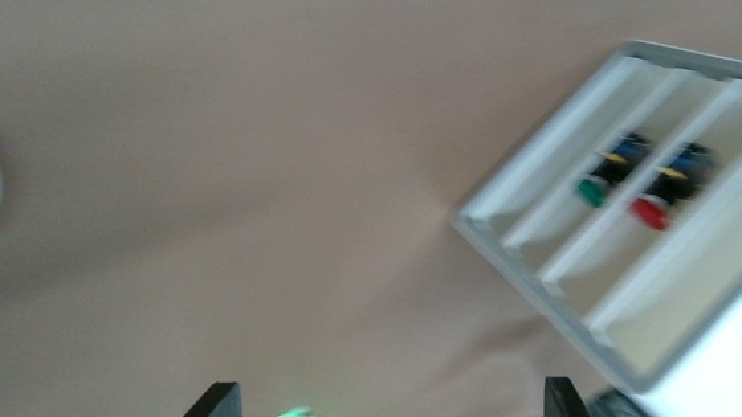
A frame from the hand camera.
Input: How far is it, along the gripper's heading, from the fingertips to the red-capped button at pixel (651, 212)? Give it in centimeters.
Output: It's 28.1 cm.
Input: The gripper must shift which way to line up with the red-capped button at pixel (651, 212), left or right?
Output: Right, judging by the image.
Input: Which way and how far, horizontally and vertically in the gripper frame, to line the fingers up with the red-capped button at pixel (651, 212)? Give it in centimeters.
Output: The gripper should go 20.2 cm right and 2.5 cm up.
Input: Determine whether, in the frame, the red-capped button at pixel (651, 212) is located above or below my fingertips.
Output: The red-capped button at pixel (651, 212) appears above the fingertips in the frame.
